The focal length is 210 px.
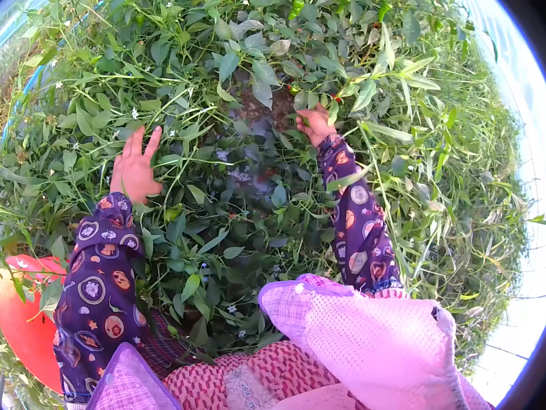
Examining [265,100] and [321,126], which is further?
[321,126]

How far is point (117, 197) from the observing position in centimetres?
24.2

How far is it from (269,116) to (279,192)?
0.39m

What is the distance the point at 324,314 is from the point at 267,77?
13.16 inches

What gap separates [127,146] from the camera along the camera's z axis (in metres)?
0.32

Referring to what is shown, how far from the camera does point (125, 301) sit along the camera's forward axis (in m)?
0.19

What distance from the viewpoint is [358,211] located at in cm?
33.3

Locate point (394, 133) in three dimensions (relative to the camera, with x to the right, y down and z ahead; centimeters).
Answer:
(22.5, -12.8, 32.2)

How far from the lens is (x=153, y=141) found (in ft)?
1.10

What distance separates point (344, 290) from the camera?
0.12 metres

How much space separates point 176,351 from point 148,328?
0.265 feet

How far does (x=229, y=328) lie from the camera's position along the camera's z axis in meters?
0.41

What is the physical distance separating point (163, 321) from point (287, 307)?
0.23m

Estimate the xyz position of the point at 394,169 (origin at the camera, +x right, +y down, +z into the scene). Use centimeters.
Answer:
(24.0, -6.7, 35.7)

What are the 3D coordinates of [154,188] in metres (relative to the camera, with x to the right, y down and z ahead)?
(-0.206, -0.029, 0.326)

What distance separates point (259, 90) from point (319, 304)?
0.32m

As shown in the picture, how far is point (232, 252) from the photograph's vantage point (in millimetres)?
340

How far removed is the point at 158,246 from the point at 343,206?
0.31m

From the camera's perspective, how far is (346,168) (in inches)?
14.86
